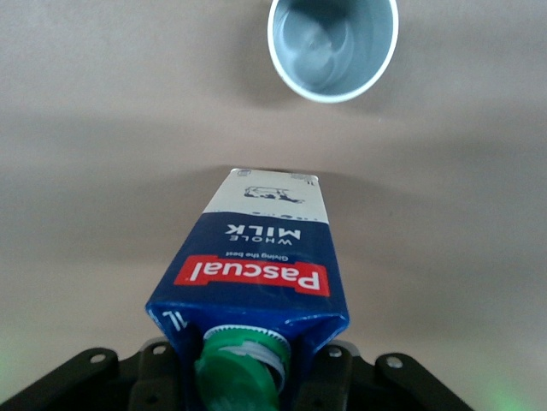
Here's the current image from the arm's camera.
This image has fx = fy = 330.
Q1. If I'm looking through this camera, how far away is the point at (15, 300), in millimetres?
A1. 383 millimeters

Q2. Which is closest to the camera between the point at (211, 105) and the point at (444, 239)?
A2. The point at (211, 105)

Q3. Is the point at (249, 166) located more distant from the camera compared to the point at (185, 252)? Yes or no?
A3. Yes

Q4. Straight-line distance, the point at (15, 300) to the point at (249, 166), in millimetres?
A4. 319 millimeters

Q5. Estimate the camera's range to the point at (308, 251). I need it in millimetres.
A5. 144 millimeters

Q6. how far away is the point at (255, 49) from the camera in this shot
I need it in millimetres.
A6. 292 millimeters

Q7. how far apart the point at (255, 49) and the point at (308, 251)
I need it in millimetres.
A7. 221 millimeters

